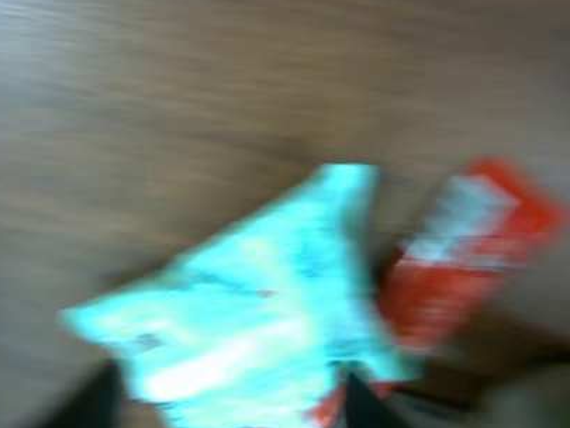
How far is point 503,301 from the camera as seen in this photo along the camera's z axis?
19.4 cm

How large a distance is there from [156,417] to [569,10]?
9.16 inches

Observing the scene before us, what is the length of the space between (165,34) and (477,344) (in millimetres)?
175

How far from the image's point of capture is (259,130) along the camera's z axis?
6.69 inches

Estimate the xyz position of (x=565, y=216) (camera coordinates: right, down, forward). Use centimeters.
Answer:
(10.3, 0.1, 18.1)

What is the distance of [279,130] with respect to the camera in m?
0.170

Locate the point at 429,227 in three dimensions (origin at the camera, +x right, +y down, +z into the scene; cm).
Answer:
(5.5, 0.5, 18.3)

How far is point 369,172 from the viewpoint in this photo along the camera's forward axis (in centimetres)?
17.6

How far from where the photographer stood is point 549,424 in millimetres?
180

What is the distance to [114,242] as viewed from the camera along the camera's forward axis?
0.609 feet

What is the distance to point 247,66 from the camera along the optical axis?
162 millimetres

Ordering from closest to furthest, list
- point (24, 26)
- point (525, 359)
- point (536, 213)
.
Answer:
point (24, 26) → point (536, 213) → point (525, 359)

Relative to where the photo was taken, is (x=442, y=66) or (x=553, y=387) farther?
(x=553, y=387)

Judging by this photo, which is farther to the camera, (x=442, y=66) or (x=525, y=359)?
(x=525, y=359)

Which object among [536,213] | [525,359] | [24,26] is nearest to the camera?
[24,26]

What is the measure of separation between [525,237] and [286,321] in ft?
0.316

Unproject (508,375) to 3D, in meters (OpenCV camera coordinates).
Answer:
(0.094, 0.068, 0.205)

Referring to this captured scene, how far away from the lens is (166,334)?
0.172 meters

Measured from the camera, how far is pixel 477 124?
17.0 centimetres

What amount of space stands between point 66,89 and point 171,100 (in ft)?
0.133

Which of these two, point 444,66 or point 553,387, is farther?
point 553,387

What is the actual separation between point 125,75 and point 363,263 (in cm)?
11.7

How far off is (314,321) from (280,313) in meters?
0.013
